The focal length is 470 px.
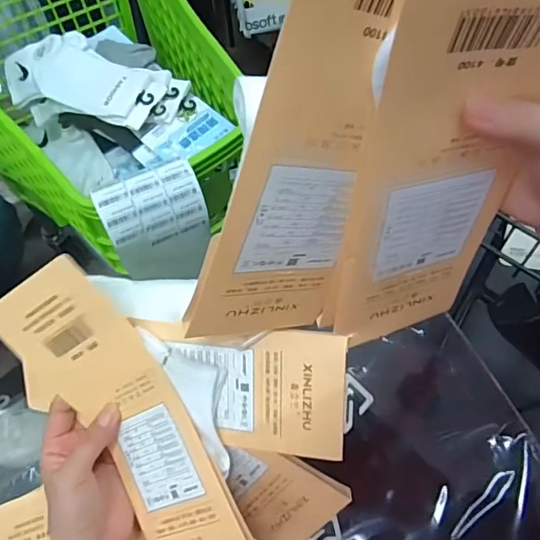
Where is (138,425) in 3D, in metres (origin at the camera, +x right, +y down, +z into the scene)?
(-0.096, 0.113, 0.361)

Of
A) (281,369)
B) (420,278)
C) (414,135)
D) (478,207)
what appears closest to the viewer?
(414,135)

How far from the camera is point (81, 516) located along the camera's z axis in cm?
34.5

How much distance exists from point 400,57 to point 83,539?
361 mm

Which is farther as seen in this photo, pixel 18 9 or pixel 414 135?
pixel 18 9

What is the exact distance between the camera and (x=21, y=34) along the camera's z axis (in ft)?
2.290

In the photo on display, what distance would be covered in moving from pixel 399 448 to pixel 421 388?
0.055m

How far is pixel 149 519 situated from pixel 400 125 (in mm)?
336

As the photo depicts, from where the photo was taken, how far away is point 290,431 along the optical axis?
13.34 inches

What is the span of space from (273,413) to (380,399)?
11.3cm

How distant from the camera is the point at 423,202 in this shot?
236mm

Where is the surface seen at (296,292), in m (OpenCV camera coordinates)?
(0.016, 0.012, 0.281)

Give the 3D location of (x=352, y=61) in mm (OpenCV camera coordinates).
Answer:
(32, -80, 173)

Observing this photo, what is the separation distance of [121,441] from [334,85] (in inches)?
12.23

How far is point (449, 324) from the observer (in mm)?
359

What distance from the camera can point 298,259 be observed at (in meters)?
0.255

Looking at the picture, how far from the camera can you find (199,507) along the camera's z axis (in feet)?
1.143

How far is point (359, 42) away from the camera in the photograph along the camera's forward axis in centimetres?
16.9

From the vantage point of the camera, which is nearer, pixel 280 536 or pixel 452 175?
pixel 452 175

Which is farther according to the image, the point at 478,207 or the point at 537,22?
the point at 478,207

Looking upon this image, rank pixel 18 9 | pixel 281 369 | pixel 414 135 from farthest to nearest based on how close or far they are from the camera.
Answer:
pixel 18 9, pixel 281 369, pixel 414 135

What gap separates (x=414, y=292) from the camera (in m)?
0.304

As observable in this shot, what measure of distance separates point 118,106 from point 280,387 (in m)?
0.421
